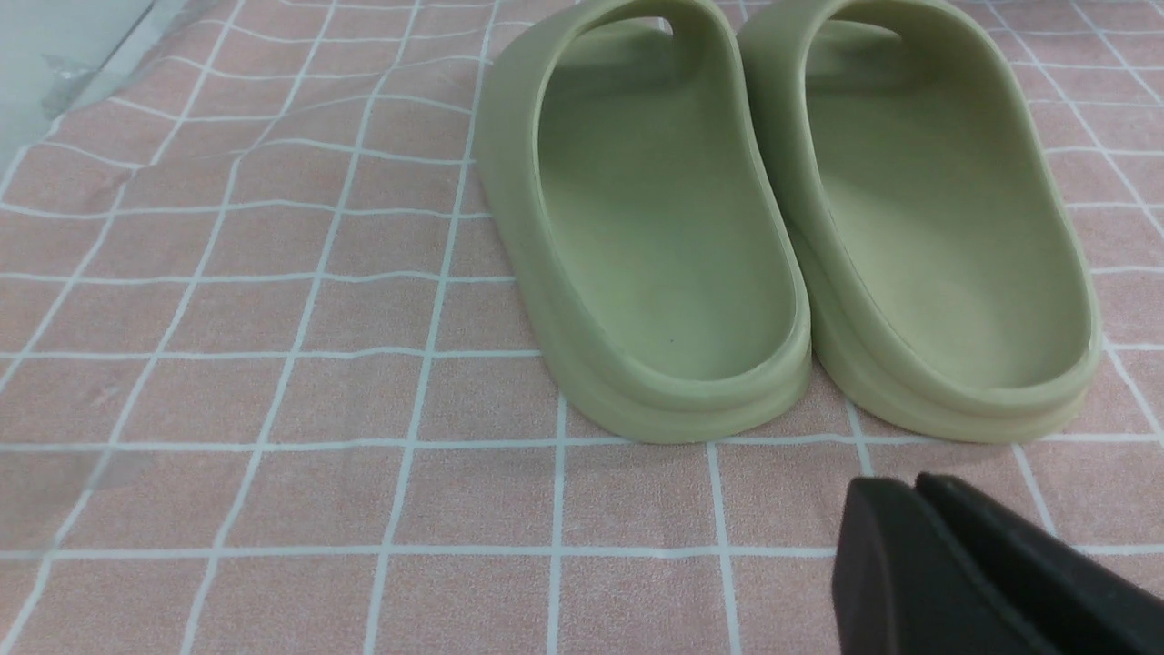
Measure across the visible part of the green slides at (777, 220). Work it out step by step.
Physical span ~ 20.1 cm
Endpoints: (496, 221), (1068, 220)
Apparent span = sqrt((1068 - 496)**2 + (221 - 220)**2) = 572 px
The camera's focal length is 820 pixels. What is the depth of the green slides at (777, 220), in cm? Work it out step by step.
Depth = focal length * physical span / apparent span = 820 * 20.1 / 572 = 28.8 cm
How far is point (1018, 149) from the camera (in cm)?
30.8
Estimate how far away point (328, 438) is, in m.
0.264
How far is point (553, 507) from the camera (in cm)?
24.5
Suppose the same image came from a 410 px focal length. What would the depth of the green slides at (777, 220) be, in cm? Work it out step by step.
Depth = focal length * physical span / apparent span = 410 * 20.1 / 572 = 14.4 cm
